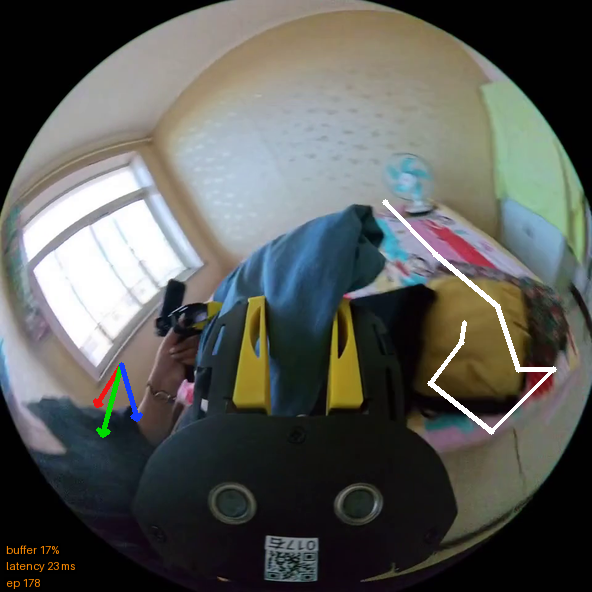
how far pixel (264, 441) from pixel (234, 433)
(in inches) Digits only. 0.4
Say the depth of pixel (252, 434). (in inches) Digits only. 1.7
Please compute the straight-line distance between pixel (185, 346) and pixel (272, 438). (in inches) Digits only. 11.0
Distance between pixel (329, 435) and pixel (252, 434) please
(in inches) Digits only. 0.9
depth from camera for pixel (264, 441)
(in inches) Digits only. 1.7
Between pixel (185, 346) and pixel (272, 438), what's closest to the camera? pixel (272, 438)
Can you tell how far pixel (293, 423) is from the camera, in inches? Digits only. 1.9
